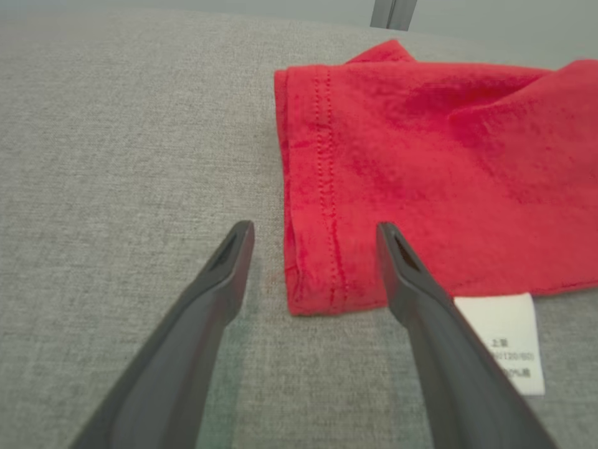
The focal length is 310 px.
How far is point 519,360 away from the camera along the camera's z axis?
100 mm

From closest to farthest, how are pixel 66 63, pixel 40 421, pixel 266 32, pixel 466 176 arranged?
pixel 40 421, pixel 466 176, pixel 66 63, pixel 266 32

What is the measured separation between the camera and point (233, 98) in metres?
0.18

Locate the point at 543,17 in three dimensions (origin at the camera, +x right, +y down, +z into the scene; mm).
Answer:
(455, -384, 515)

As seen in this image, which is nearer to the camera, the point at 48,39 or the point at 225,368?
the point at 225,368

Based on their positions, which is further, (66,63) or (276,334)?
(66,63)

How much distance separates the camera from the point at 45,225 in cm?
12.0

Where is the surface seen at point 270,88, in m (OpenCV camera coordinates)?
(-0.017, -0.084, 0.186)

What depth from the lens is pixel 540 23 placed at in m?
0.52

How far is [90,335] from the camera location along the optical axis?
0.324 feet

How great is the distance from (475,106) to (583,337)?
10.1 centimetres

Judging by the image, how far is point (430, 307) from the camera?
7.3cm

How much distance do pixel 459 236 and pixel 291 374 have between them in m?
0.08

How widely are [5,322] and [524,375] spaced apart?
172 mm

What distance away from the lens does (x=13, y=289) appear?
0.10m

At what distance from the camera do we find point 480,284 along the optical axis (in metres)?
0.11

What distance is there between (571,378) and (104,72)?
10.91 inches

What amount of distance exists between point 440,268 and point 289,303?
0.06m

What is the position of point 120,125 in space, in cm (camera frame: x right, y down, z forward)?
(-9.2, -5.2, 15.7)

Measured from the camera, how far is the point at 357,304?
0.11 meters

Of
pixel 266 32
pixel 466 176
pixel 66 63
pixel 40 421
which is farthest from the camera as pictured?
pixel 266 32

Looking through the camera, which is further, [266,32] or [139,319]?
[266,32]
